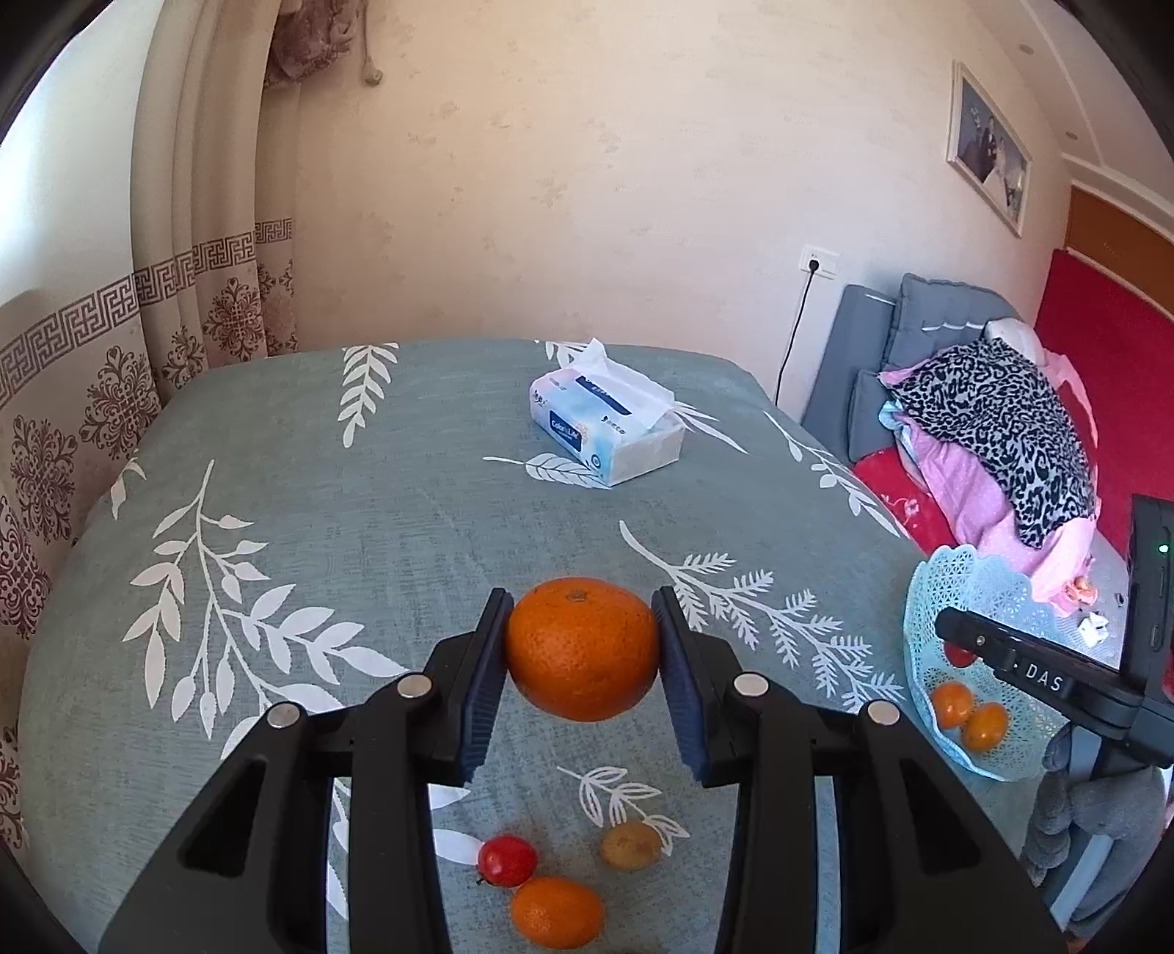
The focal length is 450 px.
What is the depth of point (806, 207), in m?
1.110
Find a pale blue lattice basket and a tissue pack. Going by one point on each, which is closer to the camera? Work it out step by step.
Pale blue lattice basket: at (960, 577), depth ~ 29.4 cm
Tissue pack: at (580, 409), depth ~ 39.8 cm
Depths: 29.4 < 39.8
Closer: pale blue lattice basket
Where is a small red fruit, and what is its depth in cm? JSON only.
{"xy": [507, 859], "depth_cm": 14.5}
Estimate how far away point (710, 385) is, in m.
0.565
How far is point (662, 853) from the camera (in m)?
0.169
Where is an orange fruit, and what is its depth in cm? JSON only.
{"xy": [580, 641], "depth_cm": 9.9}
